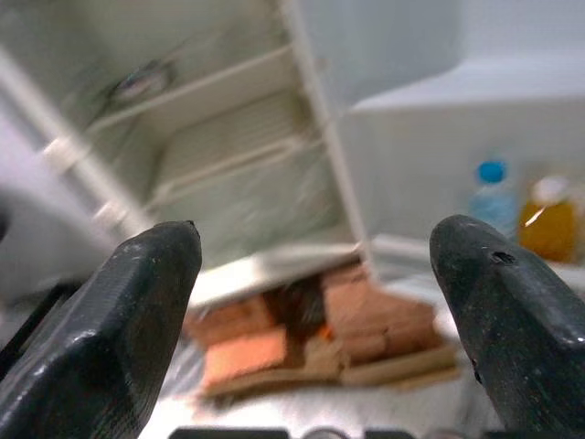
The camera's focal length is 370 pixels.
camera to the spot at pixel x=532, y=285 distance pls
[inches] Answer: around 2.5 in
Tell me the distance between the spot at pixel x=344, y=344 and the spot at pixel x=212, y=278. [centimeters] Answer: around 36.4 cm
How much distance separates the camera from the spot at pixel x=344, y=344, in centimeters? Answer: around 92.2 cm
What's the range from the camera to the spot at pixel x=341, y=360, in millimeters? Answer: around 897 mm
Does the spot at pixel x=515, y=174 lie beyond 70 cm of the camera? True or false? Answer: false
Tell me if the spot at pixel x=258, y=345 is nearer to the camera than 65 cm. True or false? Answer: false
